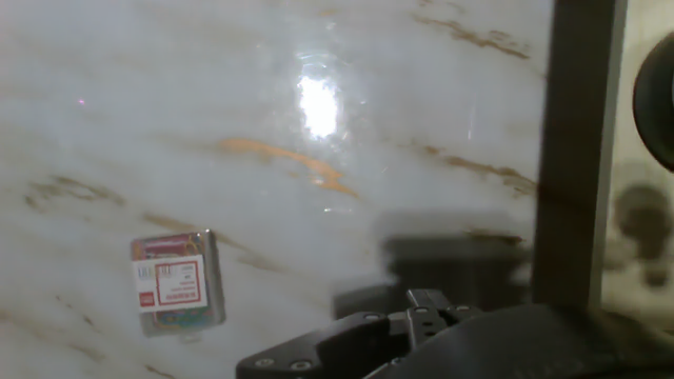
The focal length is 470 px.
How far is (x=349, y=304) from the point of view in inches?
13.92

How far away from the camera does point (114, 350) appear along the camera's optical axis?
355 millimetres

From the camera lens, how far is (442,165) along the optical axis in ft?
1.146

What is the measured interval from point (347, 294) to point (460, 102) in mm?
164

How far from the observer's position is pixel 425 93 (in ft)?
1.138

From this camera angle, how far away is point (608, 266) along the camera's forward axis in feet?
0.728

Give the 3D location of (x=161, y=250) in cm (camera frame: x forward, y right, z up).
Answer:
(32.9, -12.5, -4.0)

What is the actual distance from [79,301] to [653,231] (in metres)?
0.368

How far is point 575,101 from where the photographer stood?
13.67 inches

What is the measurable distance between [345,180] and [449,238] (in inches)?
3.44

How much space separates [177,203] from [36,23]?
16.5cm

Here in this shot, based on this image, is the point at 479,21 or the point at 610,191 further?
the point at 479,21

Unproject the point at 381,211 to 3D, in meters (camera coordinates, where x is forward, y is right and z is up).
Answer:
(0.351, 0.028, -0.014)

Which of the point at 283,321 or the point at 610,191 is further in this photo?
the point at 283,321

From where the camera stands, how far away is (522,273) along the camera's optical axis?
353 millimetres

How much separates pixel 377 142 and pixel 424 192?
0.050m

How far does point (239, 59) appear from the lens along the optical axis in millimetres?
346

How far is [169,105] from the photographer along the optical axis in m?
0.348

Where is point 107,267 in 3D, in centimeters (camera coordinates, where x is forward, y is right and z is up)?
(35.2, -17.4, -5.6)

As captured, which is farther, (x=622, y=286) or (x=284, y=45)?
(x=284, y=45)

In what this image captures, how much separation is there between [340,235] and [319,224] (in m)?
0.017
